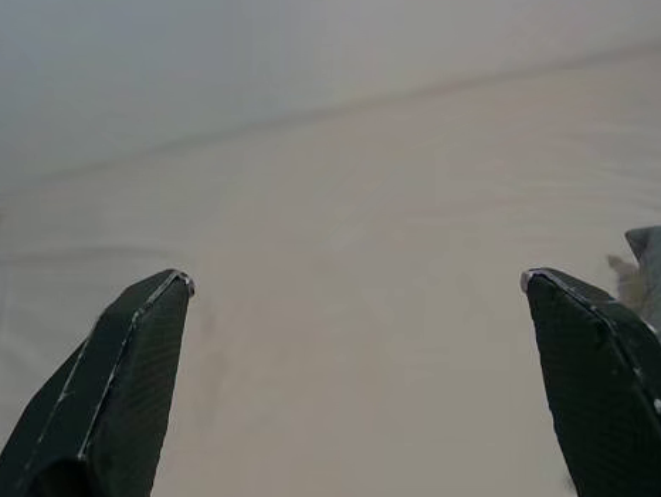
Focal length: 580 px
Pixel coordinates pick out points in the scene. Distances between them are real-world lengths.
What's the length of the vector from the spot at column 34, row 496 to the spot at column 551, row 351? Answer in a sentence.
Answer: The distance from the spot at column 34, row 496 to the spot at column 551, row 351 is 3.2 inches.
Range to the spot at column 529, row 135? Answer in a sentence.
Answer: In this image, the depth of the spot at column 529, row 135 is roughly 32.0 inches.
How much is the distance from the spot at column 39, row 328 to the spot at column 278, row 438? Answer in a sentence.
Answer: Taking depth into account, the spot at column 39, row 328 and the spot at column 278, row 438 are 12.9 inches apart.
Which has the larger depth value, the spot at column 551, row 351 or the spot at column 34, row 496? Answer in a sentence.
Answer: Of the spot at column 551, row 351 and the spot at column 34, row 496, the more distant from the viewpoint is the spot at column 551, row 351.
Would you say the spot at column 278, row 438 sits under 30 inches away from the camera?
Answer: Yes
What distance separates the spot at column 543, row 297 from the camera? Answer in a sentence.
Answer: The spot at column 543, row 297 is at a depth of 4.2 inches.
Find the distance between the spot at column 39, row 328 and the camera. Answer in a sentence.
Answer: The picture puts the spot at column 39, row 328 at a depth of 24.7 inches.
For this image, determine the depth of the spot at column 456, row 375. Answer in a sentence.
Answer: The distance between the camera and the spot at column 456, row 375 comes out to 19.3 inches.
